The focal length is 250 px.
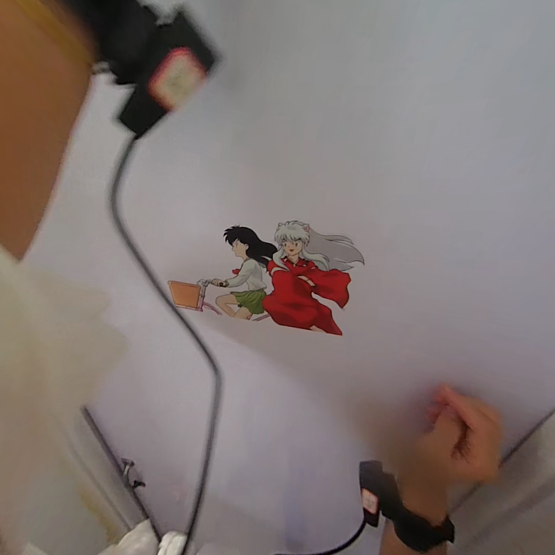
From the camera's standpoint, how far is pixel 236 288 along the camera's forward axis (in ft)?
0.85

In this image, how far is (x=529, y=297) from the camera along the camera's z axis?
0.30 meters

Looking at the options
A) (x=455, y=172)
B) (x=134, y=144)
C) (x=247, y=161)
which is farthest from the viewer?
(x=455, y=172)

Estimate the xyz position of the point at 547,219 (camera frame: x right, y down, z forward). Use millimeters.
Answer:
(311, -67, 286)

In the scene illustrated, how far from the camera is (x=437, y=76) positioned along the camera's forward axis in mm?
333

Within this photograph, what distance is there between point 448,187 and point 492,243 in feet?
0.35

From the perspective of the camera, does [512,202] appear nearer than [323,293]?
No

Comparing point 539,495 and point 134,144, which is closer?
point 134,144

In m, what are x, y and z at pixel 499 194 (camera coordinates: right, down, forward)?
(0.297, -0.112, 0.334)

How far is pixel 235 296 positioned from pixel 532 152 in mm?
389

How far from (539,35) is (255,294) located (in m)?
0.40

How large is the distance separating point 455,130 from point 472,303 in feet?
0.82

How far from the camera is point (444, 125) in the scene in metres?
0.36

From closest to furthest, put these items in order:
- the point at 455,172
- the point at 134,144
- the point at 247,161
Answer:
the point at 134,144 < the point at 247,161 < the point at 455,172

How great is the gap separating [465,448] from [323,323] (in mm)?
180

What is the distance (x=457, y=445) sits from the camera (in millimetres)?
246

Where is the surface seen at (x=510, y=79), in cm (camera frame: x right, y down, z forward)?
(27.2, -23.2, 29.1)

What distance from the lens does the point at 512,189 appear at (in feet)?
1.05

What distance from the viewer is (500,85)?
0.30 m

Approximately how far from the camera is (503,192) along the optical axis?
329mm

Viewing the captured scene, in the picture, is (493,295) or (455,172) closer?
(493,295)

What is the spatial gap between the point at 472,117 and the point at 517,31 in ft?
0.27

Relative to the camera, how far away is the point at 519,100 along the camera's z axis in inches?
11.51
